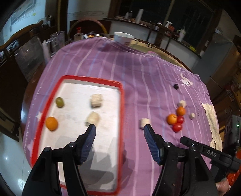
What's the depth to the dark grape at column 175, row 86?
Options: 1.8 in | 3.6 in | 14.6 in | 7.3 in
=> 14.6 in
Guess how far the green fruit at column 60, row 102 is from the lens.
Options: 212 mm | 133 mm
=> 212 mm
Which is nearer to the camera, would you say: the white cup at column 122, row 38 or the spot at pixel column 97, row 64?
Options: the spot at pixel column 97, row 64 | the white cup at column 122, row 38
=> the spot at pixel column 97, row 64
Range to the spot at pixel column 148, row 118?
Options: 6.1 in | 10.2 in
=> 10.2 in
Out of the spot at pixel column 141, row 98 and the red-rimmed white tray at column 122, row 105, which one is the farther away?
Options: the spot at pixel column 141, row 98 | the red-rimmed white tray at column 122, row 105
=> the spot at pixel column 141, row 98
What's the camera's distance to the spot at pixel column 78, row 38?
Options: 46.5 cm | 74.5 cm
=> 46.5 cm
